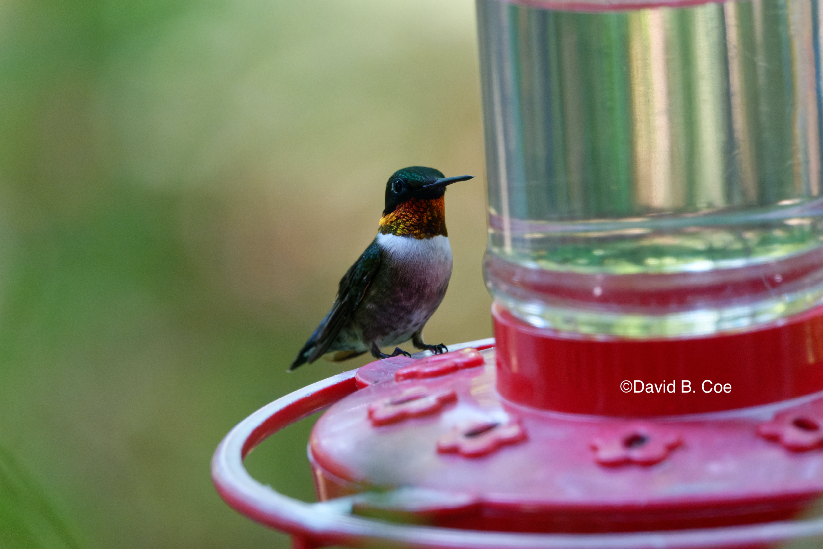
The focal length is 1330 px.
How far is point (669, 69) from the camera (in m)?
0.258
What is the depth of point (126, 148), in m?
0.393
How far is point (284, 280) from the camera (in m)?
0.505
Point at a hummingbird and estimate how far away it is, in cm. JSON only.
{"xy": [392, 275], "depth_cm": 42.1}
